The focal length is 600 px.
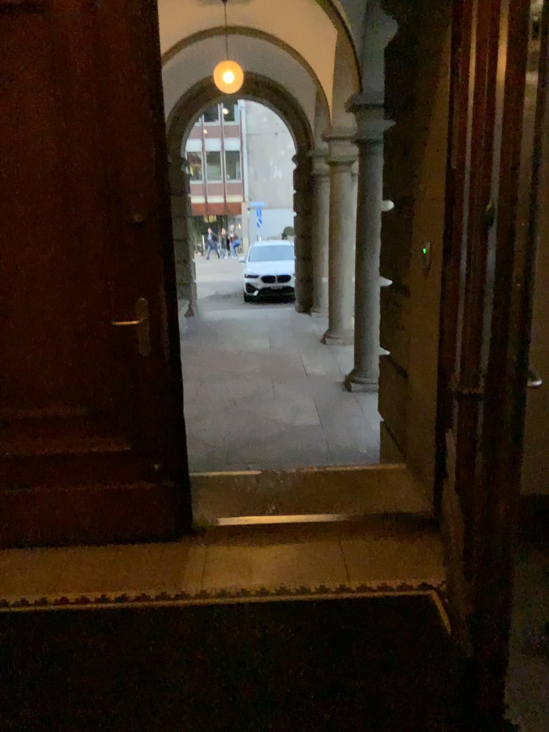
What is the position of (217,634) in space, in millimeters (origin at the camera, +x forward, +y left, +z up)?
(2145, 199, -982)

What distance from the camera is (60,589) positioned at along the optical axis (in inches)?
95.4

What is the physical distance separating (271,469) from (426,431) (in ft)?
2.85

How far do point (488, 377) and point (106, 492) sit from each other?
1.90m

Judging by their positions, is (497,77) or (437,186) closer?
(497,77)

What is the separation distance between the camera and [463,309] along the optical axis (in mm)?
2070

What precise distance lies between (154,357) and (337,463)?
1.38 metres

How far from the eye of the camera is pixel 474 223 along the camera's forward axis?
1894 mm

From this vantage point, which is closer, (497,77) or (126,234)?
(497,77)

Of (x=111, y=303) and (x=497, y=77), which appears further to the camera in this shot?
(x=111, y=303)

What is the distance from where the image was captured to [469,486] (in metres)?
1.78

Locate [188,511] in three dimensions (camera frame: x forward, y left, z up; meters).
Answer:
(2.91, 0.41, -0.74)

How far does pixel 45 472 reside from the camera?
2.71 metres

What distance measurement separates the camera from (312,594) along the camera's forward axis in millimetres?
2342

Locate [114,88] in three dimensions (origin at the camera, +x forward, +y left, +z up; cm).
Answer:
(234, 62, 104)

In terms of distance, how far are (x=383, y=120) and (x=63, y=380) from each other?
2.72 meters

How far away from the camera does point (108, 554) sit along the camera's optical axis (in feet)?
8.69

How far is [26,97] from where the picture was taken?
7.76ft

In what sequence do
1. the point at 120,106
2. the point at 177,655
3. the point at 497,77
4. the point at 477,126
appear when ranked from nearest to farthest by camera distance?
1. the point at 497,77
2. the point at 477,126
3. the point at 177,655
4. the point at 120,106

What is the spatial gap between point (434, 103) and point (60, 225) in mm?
1651

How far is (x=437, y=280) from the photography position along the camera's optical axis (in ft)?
7.73

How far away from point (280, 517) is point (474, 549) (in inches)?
53.1

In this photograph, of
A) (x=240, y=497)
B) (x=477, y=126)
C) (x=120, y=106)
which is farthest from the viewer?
(x=240, y=497)
